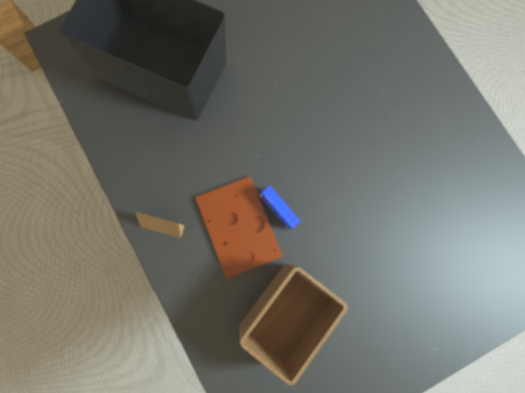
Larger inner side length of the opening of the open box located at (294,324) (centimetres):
16
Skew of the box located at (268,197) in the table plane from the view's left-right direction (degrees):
49
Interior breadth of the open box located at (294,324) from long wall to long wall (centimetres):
11
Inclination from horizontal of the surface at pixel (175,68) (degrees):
0
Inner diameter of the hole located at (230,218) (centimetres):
3
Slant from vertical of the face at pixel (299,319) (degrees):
90
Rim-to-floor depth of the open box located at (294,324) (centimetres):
10
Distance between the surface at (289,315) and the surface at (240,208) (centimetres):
25
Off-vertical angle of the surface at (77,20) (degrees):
0
